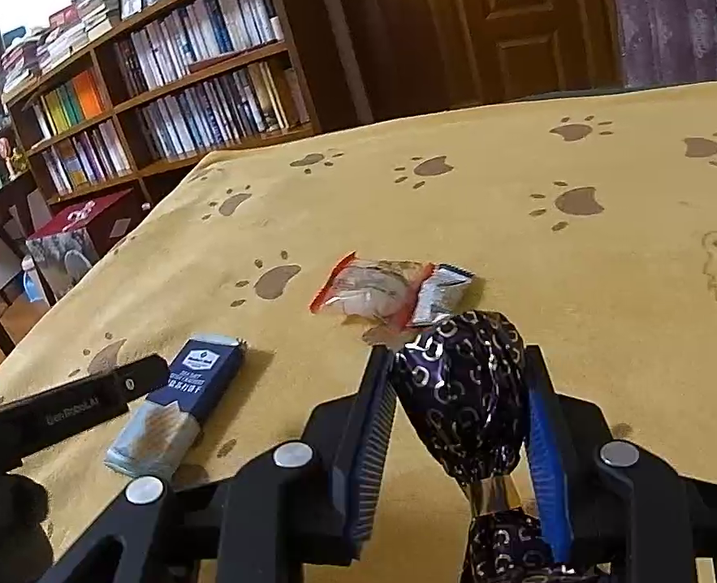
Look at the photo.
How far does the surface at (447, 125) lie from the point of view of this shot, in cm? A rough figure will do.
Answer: 55 cm
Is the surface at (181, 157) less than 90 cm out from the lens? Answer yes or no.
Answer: no
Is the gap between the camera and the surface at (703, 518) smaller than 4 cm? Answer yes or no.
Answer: no
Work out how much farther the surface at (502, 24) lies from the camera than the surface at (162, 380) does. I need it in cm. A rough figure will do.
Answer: 94 cm
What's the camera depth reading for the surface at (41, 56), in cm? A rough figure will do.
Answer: 157 cm
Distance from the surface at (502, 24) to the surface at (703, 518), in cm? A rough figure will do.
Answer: 142 cm
